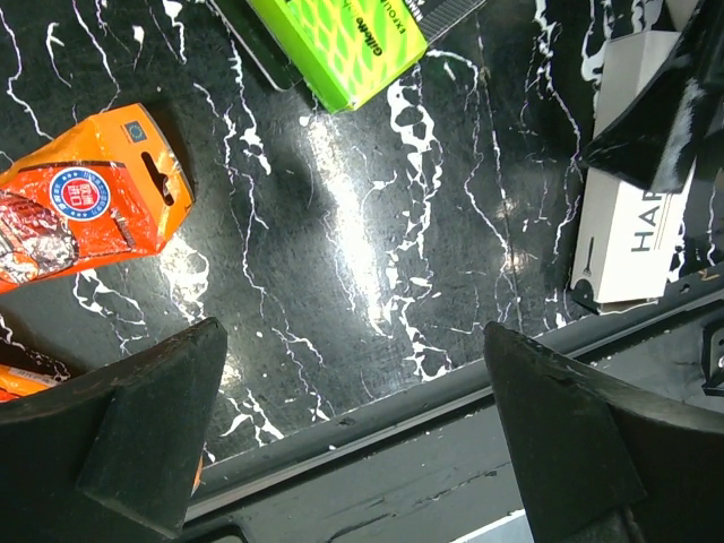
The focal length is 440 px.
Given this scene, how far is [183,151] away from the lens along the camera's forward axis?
23.8 cm

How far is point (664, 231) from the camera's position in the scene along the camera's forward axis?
288 mm

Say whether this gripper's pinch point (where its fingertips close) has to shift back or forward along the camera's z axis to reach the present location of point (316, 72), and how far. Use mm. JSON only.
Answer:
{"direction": "forward", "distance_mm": 51}

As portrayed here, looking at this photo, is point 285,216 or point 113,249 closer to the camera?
point 113,249

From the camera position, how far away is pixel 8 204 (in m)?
0.196

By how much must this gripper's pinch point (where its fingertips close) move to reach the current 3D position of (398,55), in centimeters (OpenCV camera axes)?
(1.8, -11.8, 4.8)

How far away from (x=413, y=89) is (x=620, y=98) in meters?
0.129

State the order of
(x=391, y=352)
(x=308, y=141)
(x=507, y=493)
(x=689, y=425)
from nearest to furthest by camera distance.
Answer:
(x=689, y=425) < (x=308, y=141) < (x=391, y=352) < (x=507, y=493)

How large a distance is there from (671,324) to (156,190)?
404 mm

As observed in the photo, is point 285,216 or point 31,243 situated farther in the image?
point 285,216

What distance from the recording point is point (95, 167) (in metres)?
0.209

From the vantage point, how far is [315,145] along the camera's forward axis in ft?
0.832

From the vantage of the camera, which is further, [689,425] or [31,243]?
[31,243]

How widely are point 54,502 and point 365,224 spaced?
0.736ft

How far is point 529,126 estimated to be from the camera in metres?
0.282

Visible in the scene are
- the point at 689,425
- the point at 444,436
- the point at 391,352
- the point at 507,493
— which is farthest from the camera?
the point at 507,493

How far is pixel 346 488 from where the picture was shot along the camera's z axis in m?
0.335

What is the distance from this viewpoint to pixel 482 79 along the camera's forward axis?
265mm

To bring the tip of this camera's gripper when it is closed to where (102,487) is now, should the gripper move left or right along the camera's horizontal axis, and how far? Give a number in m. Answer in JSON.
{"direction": "left", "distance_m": 0.045}

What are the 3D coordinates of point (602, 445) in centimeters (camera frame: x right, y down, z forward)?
(4.5, 3.2, 8.2)

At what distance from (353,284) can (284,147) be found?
0.094m

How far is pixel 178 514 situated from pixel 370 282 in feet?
0.629

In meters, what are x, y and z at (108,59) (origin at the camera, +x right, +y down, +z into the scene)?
(-0.127, -0.108, 0.217)

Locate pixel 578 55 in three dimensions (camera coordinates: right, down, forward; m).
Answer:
(0.135, -0.138, 0.275)

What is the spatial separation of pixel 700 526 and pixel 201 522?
0.336 metres

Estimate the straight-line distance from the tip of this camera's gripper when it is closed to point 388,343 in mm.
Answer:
160

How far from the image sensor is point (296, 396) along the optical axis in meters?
0.302
